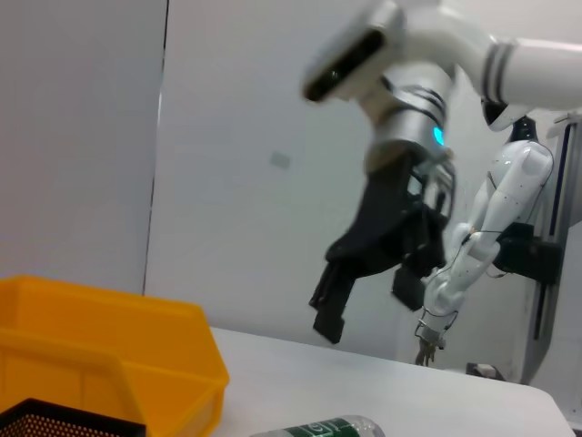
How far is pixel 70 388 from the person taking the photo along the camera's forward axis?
1.218 ft

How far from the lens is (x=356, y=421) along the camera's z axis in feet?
1.444

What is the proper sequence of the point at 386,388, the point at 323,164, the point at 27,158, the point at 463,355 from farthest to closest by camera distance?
the point at 463,355
the point at 323,164
the point at 386,388
the point at 27,158

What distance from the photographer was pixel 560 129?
1.918 meters

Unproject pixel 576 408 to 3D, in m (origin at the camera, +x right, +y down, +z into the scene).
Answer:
(0.984, 0.633, 1.889)

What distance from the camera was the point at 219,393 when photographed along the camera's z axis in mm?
475

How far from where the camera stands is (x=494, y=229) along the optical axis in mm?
1846

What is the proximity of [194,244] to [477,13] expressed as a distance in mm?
2209

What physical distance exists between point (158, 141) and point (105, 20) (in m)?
0.210

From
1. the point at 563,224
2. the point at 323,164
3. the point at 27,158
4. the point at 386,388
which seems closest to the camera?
the point at 27,158

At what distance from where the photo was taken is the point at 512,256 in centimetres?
189.6

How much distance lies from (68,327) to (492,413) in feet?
1.534

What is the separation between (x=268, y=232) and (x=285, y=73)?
23.9 cm

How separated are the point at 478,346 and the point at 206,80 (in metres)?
2.028

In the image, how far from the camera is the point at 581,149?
1.815 m

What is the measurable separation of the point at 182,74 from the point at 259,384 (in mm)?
479

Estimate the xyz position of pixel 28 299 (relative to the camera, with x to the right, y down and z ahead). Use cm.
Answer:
(-23.9, 7.3, 52.2)

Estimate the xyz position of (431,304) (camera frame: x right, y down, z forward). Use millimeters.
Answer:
(516, 294, 1964)

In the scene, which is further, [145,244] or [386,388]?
[145,244]

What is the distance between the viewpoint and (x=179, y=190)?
0.861 meters

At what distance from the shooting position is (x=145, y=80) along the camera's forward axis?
813mm

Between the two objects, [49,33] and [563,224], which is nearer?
[49,33]

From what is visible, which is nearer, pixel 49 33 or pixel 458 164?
pixel 49 33
